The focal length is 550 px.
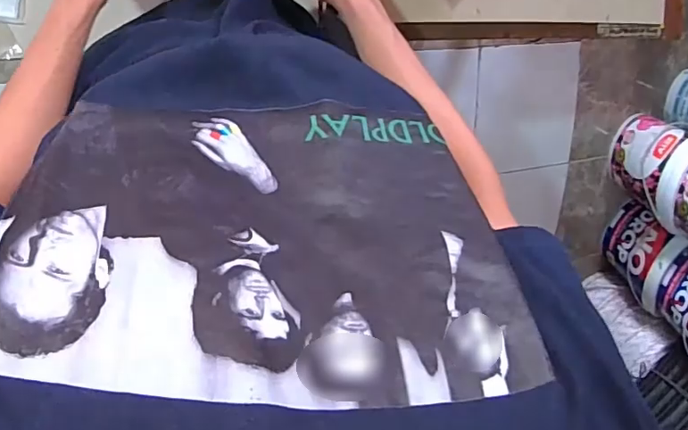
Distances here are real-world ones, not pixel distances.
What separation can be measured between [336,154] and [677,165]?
5.390ft

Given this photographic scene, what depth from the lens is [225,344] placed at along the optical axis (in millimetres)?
196

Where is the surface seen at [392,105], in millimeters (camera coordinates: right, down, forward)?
(32, -67, 342)

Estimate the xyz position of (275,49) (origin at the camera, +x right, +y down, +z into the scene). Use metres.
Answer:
(-0.041, -0.102, 0.330)

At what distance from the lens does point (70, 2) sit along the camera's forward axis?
1.346ft

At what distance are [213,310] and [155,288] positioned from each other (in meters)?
0.024

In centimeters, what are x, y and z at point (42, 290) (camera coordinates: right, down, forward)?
(-11.3, 3.4, 19.0)

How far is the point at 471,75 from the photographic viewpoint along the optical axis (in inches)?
60.27

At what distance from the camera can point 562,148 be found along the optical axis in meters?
1.730

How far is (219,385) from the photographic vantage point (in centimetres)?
18.4

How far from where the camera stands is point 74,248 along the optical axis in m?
0.210

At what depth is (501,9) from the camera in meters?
0.685

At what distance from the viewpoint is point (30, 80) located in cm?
38.0

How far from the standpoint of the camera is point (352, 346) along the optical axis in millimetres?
216
